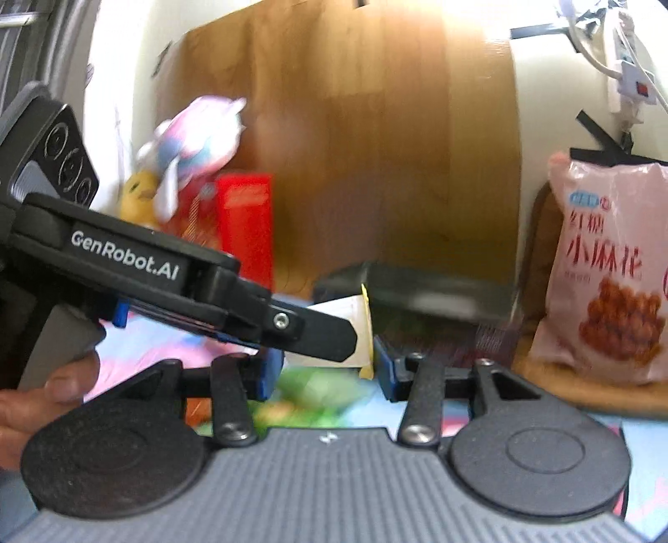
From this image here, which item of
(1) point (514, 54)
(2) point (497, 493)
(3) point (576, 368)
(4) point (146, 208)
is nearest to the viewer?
(2) point (497, 493)

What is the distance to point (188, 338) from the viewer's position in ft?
1.129

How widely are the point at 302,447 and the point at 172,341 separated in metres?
0.340

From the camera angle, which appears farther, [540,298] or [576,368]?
[540,298]

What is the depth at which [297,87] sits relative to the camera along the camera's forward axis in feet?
1.369

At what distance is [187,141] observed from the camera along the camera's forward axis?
0.392 metres

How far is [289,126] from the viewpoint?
1.451ft

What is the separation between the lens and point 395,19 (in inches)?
12.43

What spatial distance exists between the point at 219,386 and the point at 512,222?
0.364m

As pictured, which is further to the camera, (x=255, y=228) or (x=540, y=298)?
(x=255, y=228)

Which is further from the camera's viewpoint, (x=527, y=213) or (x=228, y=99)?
(x=228, y=99)

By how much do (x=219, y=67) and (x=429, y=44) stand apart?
389 mm

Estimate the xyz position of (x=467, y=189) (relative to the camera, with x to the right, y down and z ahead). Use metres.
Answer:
(0.168, -0.093, 0.335)

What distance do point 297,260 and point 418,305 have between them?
0.288 m

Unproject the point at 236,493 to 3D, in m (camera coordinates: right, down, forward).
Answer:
(-0.015, 0.037, 0.039)

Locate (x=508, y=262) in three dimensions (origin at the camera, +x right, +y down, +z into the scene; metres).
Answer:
(0.232, -0.007, 0.348)

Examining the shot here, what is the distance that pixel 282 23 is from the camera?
1.300ft

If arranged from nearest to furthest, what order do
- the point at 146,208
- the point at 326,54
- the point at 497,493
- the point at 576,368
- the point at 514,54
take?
the point at 497,493
the point at 576,368
the point at 514,54
the point at 326,54
the point at 146,208

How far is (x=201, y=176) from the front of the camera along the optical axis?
0.405 metres

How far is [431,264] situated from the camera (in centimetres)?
39.7

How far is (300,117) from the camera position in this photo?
427 mm

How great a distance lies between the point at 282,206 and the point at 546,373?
433 millimetres

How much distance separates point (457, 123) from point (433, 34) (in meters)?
0.131
